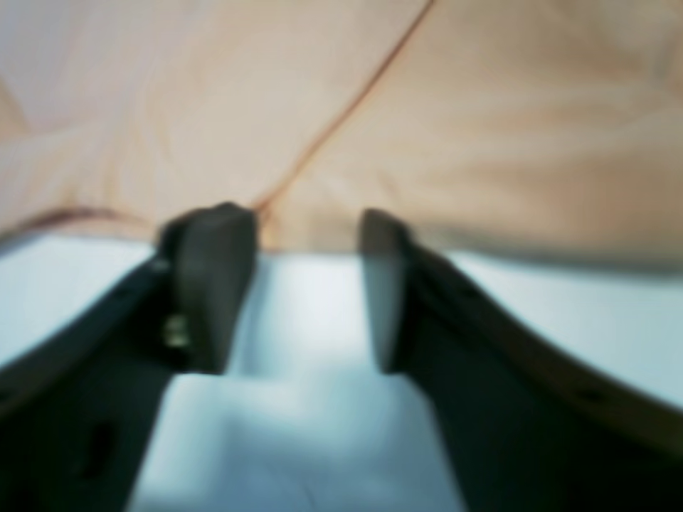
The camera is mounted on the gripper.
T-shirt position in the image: (482, 128)
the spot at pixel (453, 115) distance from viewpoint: 150 millimeters.
